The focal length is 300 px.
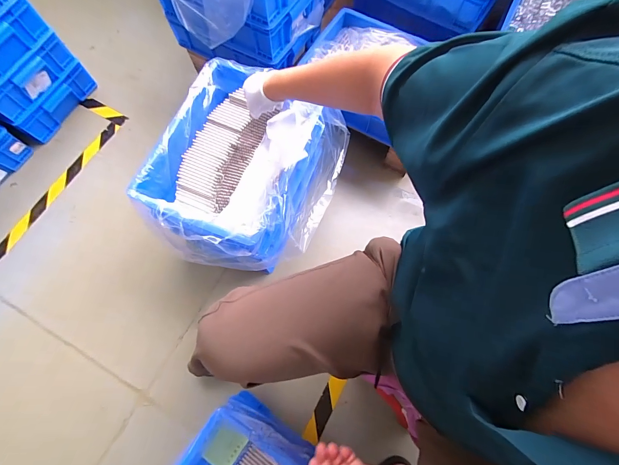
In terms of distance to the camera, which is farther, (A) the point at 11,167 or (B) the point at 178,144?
(A) the point at 11,167

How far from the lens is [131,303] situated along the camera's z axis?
0.940m

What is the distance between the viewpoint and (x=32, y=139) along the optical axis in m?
0.967

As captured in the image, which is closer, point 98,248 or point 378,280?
point 378,280

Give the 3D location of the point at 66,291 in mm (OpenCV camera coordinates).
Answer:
(-720, 174, 884)

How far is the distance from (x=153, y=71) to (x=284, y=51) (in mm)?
559

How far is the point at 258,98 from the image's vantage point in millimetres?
534

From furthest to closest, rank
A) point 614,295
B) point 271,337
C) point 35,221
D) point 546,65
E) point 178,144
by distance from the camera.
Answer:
point 35,221, point 178,144, point 271,337, point 546,65, point 614,295

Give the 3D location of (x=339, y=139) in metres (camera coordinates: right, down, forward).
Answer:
(0.080, -0.251, 0.806)

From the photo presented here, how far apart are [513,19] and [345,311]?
933 mm

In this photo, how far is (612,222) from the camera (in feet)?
0.491

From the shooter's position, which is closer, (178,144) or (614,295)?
(614,295)

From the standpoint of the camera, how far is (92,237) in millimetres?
944

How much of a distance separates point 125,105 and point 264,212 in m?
0.816

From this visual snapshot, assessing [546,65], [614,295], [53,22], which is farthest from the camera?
[53,22]

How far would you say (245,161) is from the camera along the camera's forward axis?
762 mm

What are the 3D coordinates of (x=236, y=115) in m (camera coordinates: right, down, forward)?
(-0.177, -0.284, 0.724)

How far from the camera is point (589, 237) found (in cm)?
15.6

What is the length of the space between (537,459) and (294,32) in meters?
0.992

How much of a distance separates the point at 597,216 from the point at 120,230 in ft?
3.707

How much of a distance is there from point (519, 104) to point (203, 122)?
68.1cm

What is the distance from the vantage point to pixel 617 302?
5.68 inches

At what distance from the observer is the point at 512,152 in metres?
0.190
